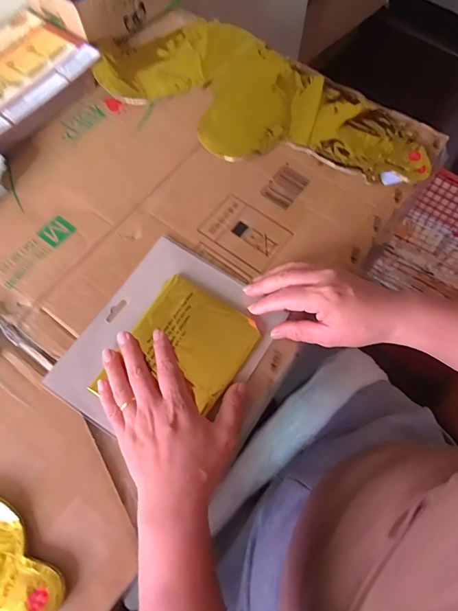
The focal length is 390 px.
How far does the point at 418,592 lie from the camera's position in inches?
8.75

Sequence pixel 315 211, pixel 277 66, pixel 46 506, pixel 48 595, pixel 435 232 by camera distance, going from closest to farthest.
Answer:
pixel 48 595 < pixel 46 506 < pixel 315 211 < pixel 277 66 < pixel 435 232

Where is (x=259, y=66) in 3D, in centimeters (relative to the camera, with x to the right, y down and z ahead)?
(4.2, -33.2, 54.4)

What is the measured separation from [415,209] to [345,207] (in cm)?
57.1

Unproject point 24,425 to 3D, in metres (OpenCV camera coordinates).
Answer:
(-0.192, 0.112, 0.367)

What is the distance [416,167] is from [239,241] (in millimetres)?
243

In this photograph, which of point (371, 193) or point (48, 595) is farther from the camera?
point (371, 193)

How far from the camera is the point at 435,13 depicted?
2017 millimetres

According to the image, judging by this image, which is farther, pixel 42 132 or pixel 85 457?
pixel 42 132

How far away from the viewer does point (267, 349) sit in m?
0.40

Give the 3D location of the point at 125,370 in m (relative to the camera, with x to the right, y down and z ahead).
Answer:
(-0.097, 0.060, 0.366)

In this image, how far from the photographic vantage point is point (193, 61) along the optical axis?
0.56 meters

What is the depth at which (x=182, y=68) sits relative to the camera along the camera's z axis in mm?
553

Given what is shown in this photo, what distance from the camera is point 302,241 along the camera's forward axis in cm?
44.7

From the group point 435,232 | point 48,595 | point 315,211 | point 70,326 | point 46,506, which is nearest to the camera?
point 48,595

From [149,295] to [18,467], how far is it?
0.20 meters

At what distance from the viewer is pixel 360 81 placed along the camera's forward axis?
1817 millimetres

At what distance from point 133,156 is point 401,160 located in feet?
1.10

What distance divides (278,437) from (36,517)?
13.60 inches

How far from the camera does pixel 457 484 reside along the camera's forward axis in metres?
0.26

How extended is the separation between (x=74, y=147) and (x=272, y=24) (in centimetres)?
108.0

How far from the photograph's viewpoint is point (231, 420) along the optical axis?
1.133 ft

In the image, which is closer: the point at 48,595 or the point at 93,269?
the point at 48,595
